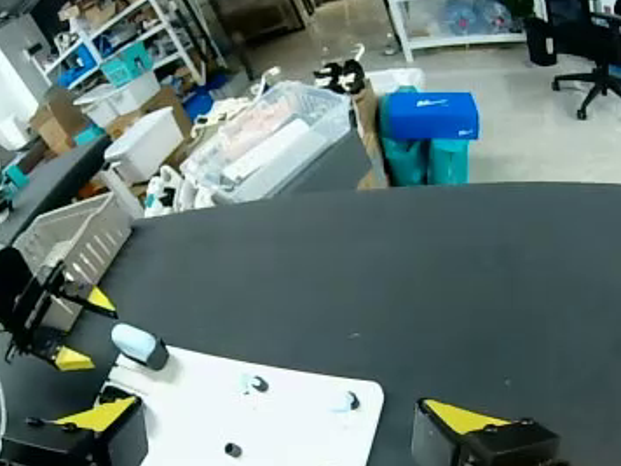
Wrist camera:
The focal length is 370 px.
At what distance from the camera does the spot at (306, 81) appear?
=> Around 3.14 m.
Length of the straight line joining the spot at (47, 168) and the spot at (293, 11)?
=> Around 4.22 m.
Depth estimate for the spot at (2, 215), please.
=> Around 1.26 m.
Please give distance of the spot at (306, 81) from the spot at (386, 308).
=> Around 3.17 m.
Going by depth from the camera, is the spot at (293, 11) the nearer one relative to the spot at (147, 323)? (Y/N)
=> N.
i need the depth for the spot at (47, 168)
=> Around 1.56 m.
